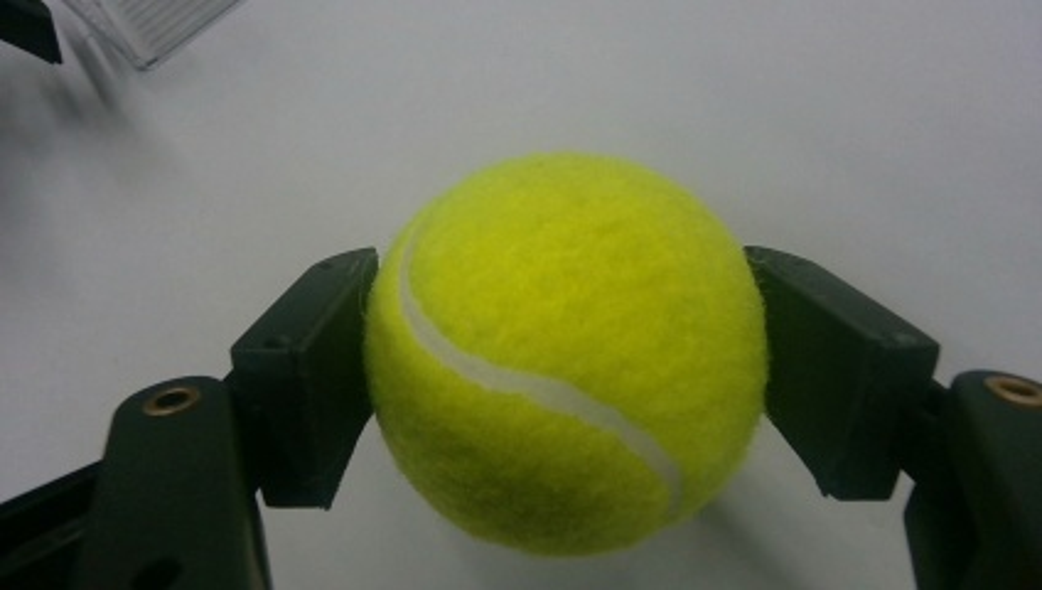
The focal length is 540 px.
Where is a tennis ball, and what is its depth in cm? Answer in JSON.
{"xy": [566, 338], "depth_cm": 7.0}
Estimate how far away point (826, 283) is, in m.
0.085
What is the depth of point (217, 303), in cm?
19.7
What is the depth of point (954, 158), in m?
0.156
